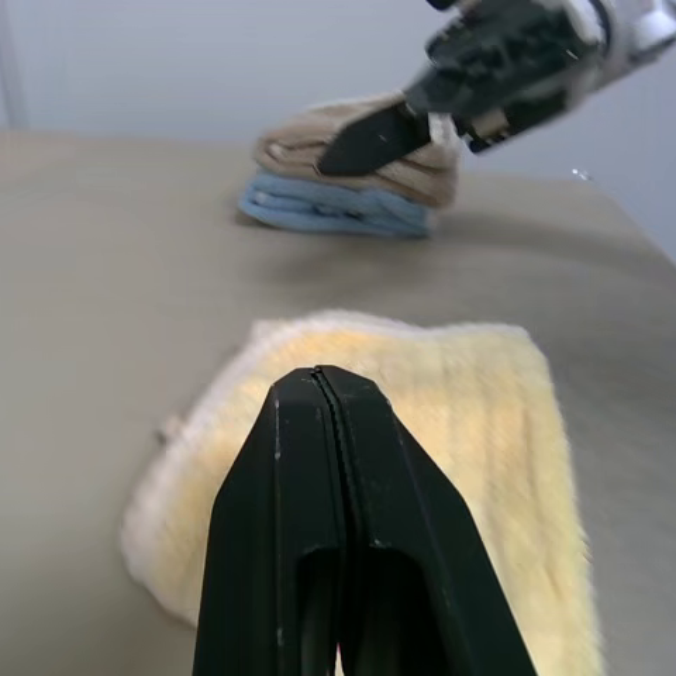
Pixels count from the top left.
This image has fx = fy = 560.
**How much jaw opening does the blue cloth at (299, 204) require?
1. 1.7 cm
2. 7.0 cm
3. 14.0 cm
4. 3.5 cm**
4

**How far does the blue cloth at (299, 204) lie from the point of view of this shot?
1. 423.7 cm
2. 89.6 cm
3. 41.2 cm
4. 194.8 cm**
3

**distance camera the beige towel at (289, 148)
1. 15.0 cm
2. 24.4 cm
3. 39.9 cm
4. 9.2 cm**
3

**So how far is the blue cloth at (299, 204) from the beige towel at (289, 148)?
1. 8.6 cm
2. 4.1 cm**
2

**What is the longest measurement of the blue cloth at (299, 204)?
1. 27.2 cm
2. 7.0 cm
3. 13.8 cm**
3

